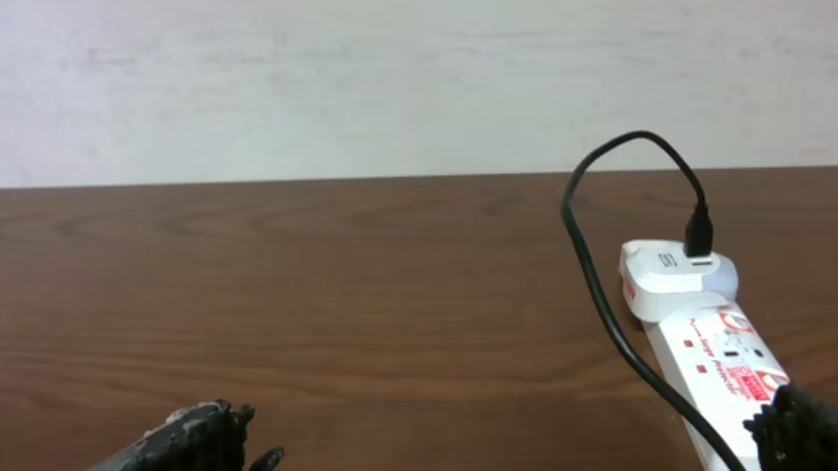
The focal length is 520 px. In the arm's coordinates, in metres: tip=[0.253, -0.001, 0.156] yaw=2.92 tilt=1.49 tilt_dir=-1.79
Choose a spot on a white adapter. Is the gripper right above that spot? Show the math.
White adapter: pixel (721, 367)
Going straight down, the gripper lands: below the picture
Offset right in the picture: about 0.128 m
Offset up in the picture: about 0.165 m
Picture right, in the arm's axes = (cos(yaw), sin(yaw)) = (cos(2.92), sin(2.92)) = (-0.976, 0.220)
Picture up, in the arm's axes = (-sin(yaw), cos(yaw)) = (-0.220, -0.976)
Move = offset right * picture right + offset up * picture up = 0.128 * (-0.976, 0.220) + 0.165 * (-0.220, -0.976) = (-0.161, -0.133) m
Target = tip + move = (0.253, -0.001) + (-0.161, -0.133) = (0.092, -0.134) m
Distance to move = sqrt((-0.161)^2 + (-0.133)^2) = 0.209 m
Lined up (within 0.02 m)? 0.209 >= 0.02, so no
